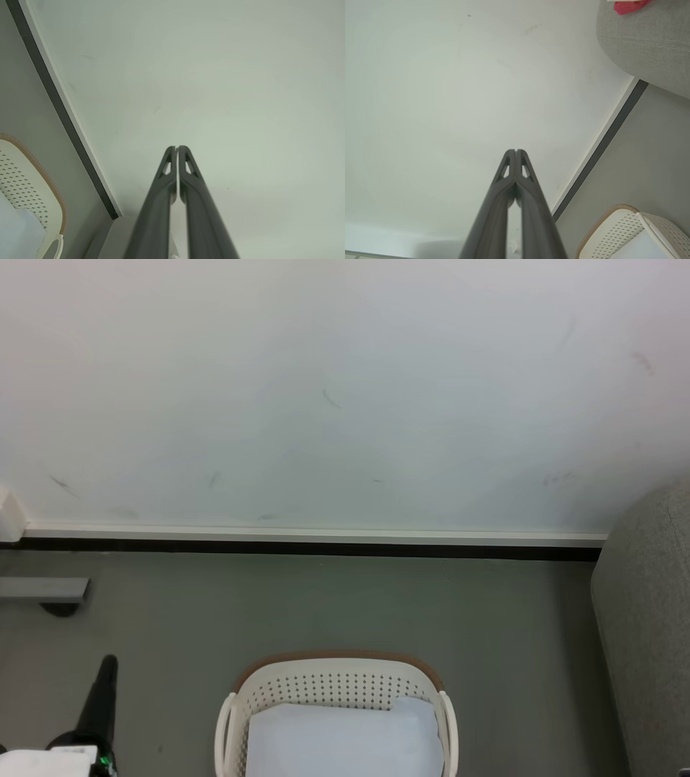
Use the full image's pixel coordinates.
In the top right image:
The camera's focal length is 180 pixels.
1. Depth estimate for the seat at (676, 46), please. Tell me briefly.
The camera sees the seat at (676, 46) at a depth of 19.8 centimeters.
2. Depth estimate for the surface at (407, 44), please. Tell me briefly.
The camera sees the surface at (407, 44) at a depth of 48.2 centimeters.
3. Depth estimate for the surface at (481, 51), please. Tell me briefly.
The camera sees the surface at (481, 51) at a depth of 50.5 centimeters.
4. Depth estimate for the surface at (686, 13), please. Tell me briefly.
The camera sees the surface at (686, 13) at a depth of 17.6 centimeters.
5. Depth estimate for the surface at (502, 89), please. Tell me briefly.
The camera sees the surface at (502, 89) at a depth of 55.9 centimeters.
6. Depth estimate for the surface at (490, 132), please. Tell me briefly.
The camera sees the surface at (490, 132) at a depth of 63.0 centimeters.
